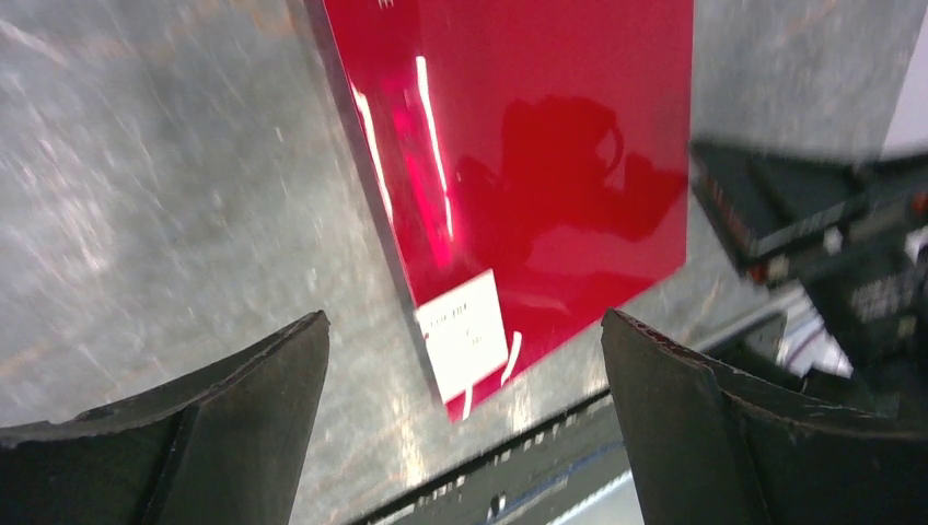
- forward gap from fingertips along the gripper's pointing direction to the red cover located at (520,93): 15.9 centimeters
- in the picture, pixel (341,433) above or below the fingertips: below
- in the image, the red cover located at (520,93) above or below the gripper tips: above
